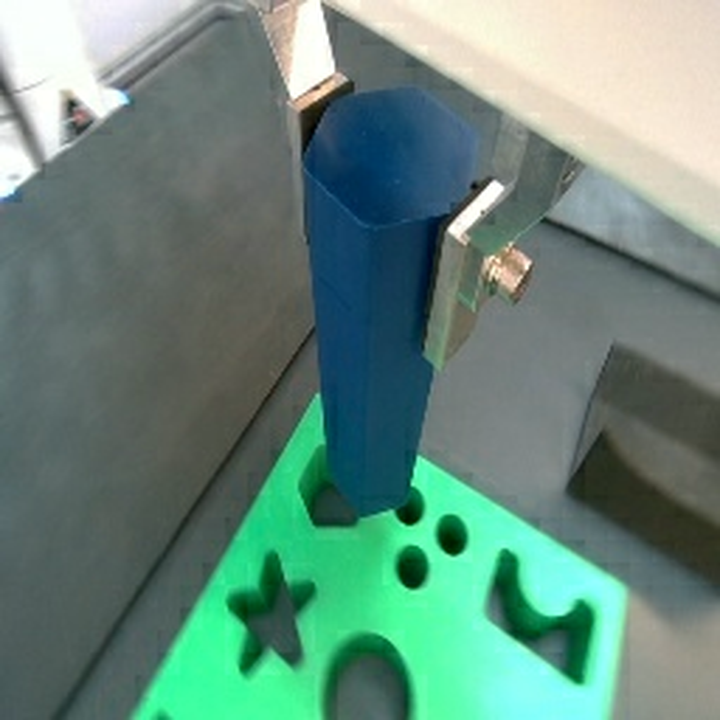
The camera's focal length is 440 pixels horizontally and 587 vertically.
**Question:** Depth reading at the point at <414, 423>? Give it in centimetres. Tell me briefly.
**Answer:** Roughly 19cm.

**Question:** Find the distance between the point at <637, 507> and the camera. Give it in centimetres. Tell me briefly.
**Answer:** Roughly 31cm from the viewpoint.

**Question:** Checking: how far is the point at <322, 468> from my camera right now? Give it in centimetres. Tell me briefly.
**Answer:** Roughly 34cm from the viewpoint.

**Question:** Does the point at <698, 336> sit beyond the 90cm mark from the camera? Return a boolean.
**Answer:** false

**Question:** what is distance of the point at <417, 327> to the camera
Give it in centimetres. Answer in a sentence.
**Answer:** The camera is 15cm from the point at <417, 327>.

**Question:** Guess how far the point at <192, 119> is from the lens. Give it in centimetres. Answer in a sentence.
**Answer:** It's about 37cm away.

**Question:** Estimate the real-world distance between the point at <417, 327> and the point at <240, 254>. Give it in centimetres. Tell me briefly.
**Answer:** Around 28cm, point to point.

